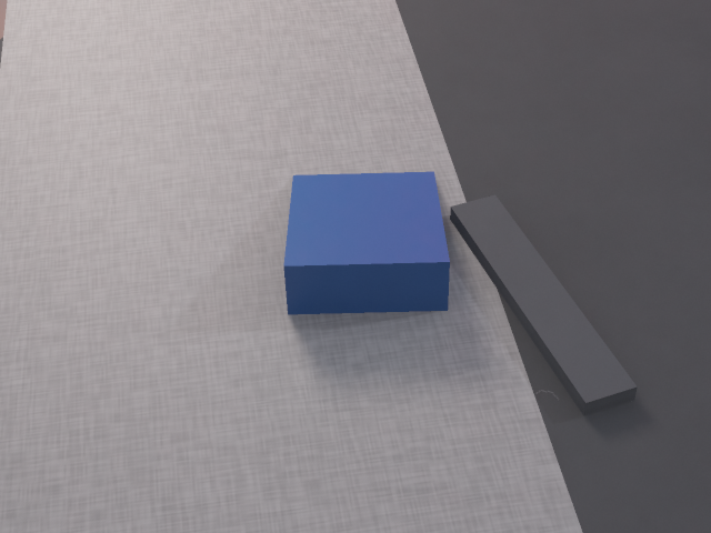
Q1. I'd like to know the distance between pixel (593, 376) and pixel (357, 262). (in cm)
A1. 10.3

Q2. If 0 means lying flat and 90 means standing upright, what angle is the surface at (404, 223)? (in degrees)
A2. 16

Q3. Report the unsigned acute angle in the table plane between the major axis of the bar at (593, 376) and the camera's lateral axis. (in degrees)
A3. 69

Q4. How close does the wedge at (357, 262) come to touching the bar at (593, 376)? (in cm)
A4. 0.5

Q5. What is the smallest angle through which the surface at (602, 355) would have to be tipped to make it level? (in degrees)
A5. 0

